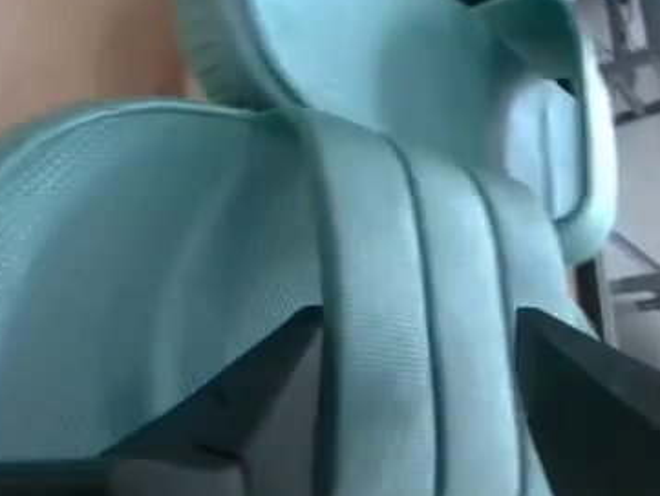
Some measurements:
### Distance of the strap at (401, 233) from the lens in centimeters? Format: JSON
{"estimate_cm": 11}

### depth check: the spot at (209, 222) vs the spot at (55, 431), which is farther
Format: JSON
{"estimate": "spot at (209, 222)"}

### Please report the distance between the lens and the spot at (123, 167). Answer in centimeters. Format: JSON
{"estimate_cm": 10}

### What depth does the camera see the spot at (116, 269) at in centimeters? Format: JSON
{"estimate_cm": 10}

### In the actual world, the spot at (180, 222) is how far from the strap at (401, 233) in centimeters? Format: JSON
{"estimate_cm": 4}

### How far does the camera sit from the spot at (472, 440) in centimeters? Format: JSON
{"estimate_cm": 11}

